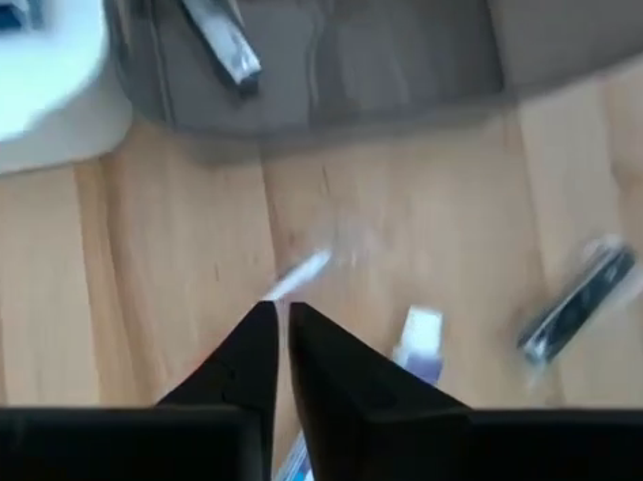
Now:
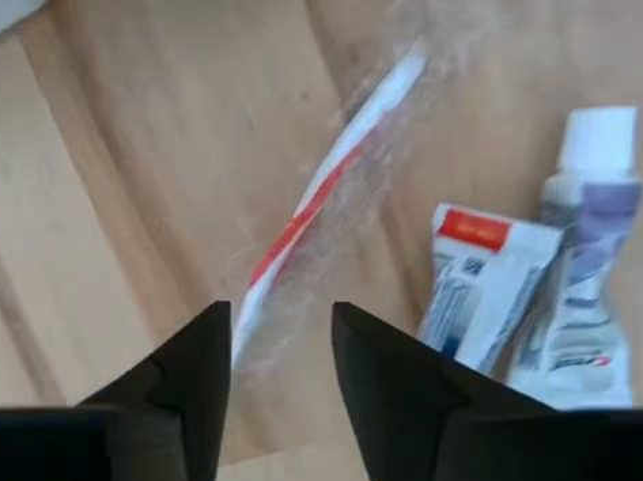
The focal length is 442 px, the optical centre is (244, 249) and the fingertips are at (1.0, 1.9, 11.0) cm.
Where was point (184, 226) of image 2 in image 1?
[152, 322]
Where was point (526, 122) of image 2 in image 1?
[386, 307]
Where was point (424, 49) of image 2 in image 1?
[332, 249]
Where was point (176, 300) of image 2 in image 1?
[129, 375]
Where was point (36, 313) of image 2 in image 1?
[12, 362]
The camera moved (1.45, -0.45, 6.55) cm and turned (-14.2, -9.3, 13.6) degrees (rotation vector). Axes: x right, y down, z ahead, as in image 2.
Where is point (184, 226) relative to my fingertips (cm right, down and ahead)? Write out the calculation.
Match in image 1: (152, 322)
Lens distortion: small
With the camera's turn undone = (152, 322) rotated by (14.2, 9.3, -13.6) degrees = (232, 223)
Parallax in x = 232 − 184 = 48 px
Pixels from centre = 232 − 244 = -12 px
Depth = (focal length × move right − pixels from centre × move ahead) / parallax = (442 × 1.45 − (-12) × 6.55) / 48 = (640.9 − (-78.6)) / 48 = 719.5 / 48 = 15.0 cm
Right of the camera = (x − centre x) × depth / focal length = (184 − 244) × 15.0 / 442 = -2.0 cm
Down from the camera = (y − centre y) × depth / focal length = (226 − 249) × 15.0 / 442 = -0.8 cm
From the fingertips = (right, down, depth) − fingertips = (-2.0, -0.8, 15.0) − (1.0, 1.9, 11.0) = (-3.0, -2.7, 4.0) cm
Between the fingers? no
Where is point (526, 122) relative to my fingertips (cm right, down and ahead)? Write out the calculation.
Match in image 1: (386, 307)
Lens distortion: small
With the camera's turn undone = (386, 307) rotated by (14.2, 9.3, -13.6) degrees = (469, 151)
Parallax in x = 469 − 526 = -57 px
Pixels from centre = 469 − 244 = 225 px
Depth = (focal length × move right − pixels from centre × move ahead) / parallax = (442 × 1.45 − 225 × 6.55) / (-57) = (640.9 − 1473.75) / (-57) = -832.85 / (-57) = 14.6 cm
Right of the camera ≈ 9.5 cm
Down from the camera ≈ -4.2 cm
From the fingertips = (right, down, depth) − fingertips = (9.5, -4.2, 14.6) − (1.0, 1.9, 11.0) = (8.5, -6.1, 3.6) cm
Between the fingers? no
